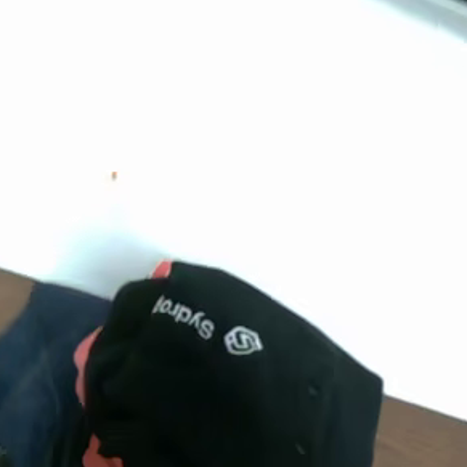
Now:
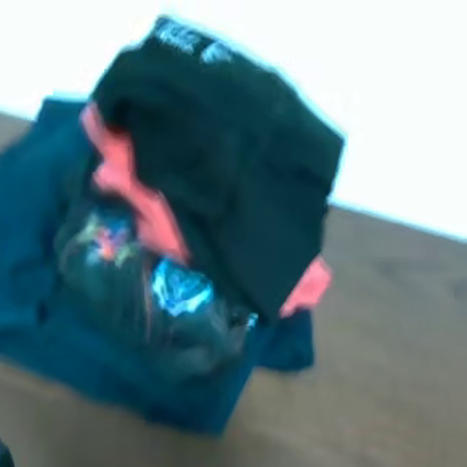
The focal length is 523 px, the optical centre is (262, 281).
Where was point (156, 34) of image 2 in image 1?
[170, 305]
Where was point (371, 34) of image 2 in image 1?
[419, 255]
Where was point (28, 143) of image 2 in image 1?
[11, 353]
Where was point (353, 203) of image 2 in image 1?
hidden
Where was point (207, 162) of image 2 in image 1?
out of view
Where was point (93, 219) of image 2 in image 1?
out of view
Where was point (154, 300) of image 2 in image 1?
out of view
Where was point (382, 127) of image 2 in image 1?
[418, 334]
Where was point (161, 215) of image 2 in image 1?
out of view
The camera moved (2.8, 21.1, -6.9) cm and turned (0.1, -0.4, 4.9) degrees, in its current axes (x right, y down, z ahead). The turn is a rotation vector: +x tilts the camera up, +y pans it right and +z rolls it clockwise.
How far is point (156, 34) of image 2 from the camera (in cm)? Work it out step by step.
In image 1: (170, 305)
Lens distortion: small
Corrected for the turn = (170, 305) rotated by (-0.1, 0.4, -4.9) degrees = (176, 313)
Disparity in y = 313 − 34 = 279 px
Pixels from centre = 313 − 281 = 32 px
Depth = (focal length × move down − pixels from centre × move ahead) ÷ disparity = (523 × 21.1 − 32 × (-6.9)) ÷ 279 = (11035.3 − (-220.8)) ÷ 279 = 11256.1 ÷ 279 = 40.3 cm
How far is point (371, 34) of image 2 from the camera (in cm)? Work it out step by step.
In image 1: (419, 255)
Lens distortion: small
Corrected for the turn = (419, 255) rotated by (-0.1, 0.4, -4.9) degrees = (420, 242)
Disparity in y = 242 − 34 = 208 px
Pixels from centre = 242 − 281 = -39 px
Depth = (focal length × move down − pixels from centre × move ahead) ÷ disparity = (523 × 21.1 − (-39) × (-6.9)) ÷ 208 = (11035.3 − 269.1) ÷ 208 = 10766.2 ÷ 208 = 51.8 cm
